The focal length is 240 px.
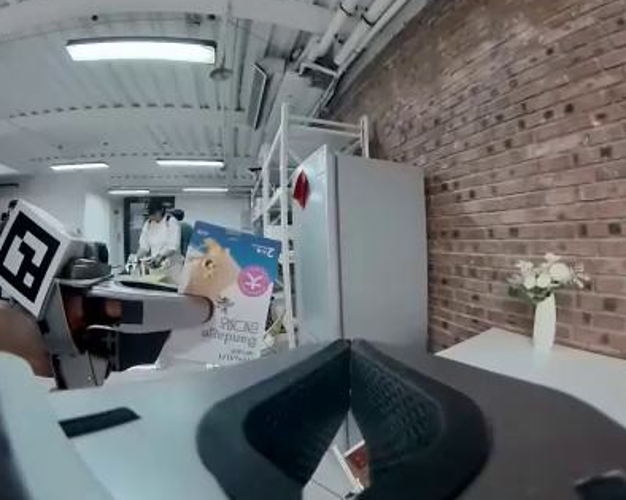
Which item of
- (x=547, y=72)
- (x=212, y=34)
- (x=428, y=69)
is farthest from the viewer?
(x=212, y=34)

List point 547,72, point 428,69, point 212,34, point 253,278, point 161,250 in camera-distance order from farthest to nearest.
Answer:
1. point 161,250
2. point 212,34
3. point 428,69
4. point 547,72
5. point 253,278

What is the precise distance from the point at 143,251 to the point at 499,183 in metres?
3.228

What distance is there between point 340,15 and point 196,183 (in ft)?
15.724

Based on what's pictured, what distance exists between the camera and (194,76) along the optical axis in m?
2.371

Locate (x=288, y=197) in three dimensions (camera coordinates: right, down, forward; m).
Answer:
(-0.157, -0.323, 1.484)

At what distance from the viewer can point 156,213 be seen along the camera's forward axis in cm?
255.5

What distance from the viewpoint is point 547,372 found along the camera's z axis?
47.5cm

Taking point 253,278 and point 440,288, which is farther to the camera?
point 440,288

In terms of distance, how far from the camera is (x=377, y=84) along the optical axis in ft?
5.093

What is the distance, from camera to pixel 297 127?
1.521 m

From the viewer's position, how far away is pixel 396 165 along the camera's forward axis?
104.7 centimetres

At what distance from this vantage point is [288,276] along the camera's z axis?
146.9 centimetres

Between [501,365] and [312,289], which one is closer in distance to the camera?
[501,365]

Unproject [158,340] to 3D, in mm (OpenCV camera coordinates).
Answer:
(-155, 90, 221)

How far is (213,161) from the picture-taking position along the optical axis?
14.545 feet

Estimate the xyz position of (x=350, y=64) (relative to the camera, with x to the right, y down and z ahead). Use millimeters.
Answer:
(292, -1696, 1827)

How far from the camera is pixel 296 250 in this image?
4.483ft

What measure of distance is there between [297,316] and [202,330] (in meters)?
1.266

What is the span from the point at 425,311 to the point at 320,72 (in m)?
2.167

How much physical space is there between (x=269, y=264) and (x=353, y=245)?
76.2 centimetres

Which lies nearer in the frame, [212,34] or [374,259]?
[374,259]

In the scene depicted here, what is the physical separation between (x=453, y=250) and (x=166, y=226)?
2886 millimetres
